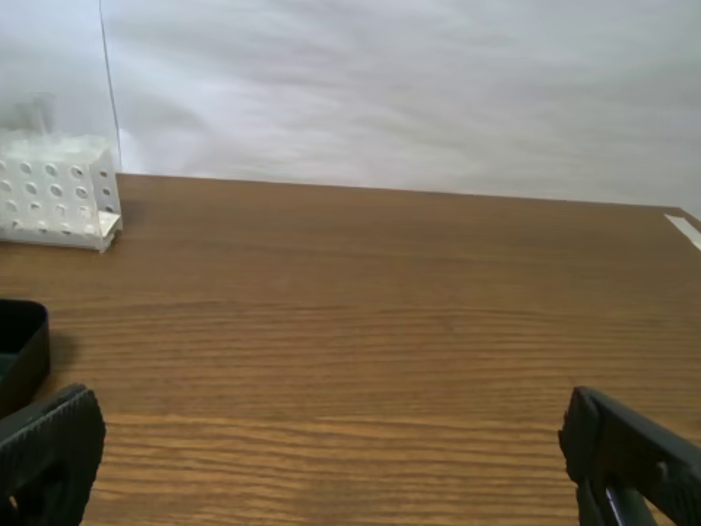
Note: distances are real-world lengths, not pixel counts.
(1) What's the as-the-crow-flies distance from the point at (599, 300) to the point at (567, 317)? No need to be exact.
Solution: About 0.06 m.
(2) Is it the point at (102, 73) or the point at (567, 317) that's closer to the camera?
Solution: the point at (567, 317)
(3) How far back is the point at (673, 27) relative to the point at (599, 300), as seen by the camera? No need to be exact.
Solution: 0.10 m behind.
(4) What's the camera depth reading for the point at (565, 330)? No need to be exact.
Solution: The point at (565, 330) sits about 0.43 m away.
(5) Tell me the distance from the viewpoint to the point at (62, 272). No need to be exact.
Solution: 0.41 m, roughly.
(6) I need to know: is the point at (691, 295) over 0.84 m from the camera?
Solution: no
